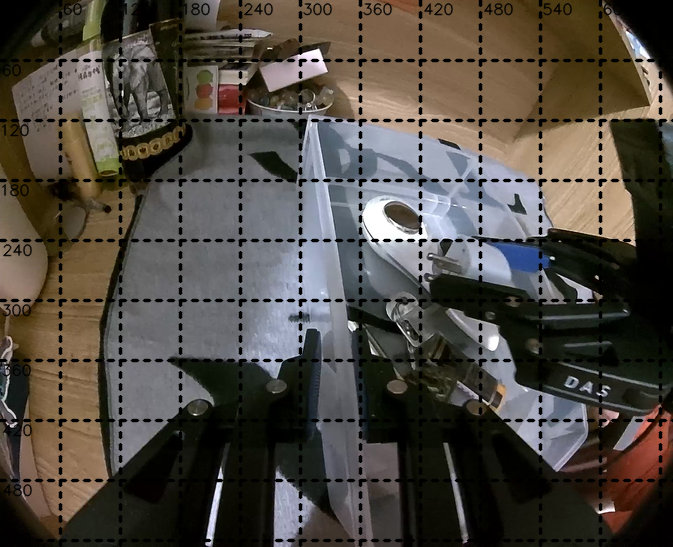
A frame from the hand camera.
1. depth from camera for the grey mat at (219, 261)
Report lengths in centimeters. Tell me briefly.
17.0 cm or so.
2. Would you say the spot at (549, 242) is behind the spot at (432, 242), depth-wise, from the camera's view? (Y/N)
N
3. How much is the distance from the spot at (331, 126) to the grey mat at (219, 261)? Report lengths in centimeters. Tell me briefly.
Somewhere around 12.8 cm.
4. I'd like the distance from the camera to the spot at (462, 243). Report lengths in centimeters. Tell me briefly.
Close to 13.2 cm.
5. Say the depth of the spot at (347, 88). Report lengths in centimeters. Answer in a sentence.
Its depth is about 31.7 cm.
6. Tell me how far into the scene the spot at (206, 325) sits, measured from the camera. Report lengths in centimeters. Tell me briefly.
14.5 cm or so.
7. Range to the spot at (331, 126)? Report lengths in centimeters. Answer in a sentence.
The spot at (331, 126) sits about 17.1 cm away.
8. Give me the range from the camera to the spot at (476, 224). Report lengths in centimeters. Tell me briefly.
Maybe 21.3 cm.
